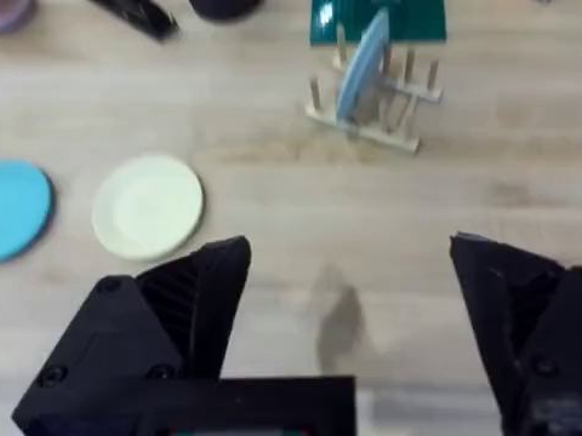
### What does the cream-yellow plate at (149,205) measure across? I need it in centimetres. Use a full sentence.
The span of the cream-yellow plate at (149,205) from edge to edge is 11.7 centimetres.

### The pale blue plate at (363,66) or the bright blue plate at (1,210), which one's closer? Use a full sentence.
Comparing how far the bright blue plate at (1,210) and the pale blue plate at (363,66) are from the camera, the nearer is the pale blue plate.

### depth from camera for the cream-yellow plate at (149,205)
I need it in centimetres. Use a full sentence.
The estimated depth of the cream-yellow plate at (149,205) from the camera is 46.1 centimetres.

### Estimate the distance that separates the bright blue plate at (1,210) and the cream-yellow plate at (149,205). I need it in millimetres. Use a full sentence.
Going straight from the bright blue plate at (1,210) to the cream-yellow plate at (149,205) covers 159 millimetres.

